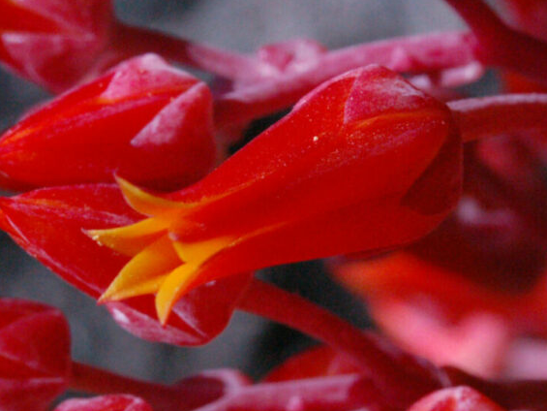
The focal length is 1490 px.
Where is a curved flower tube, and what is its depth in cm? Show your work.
Location: (299, 191)
Endpoints: (99, 299), (453, 124)
Apparent size = sqrt((453 - 99)^2 + (299 - 124)^2) = 395 px
Physical size ≈ 1.5 cm
Distance from the camera = focal length * physical size / apparent size = 1490 * 1.5 / 395 = 5.7 cm
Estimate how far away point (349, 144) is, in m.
0.057
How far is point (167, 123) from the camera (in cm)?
6.0
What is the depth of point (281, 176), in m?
0.056
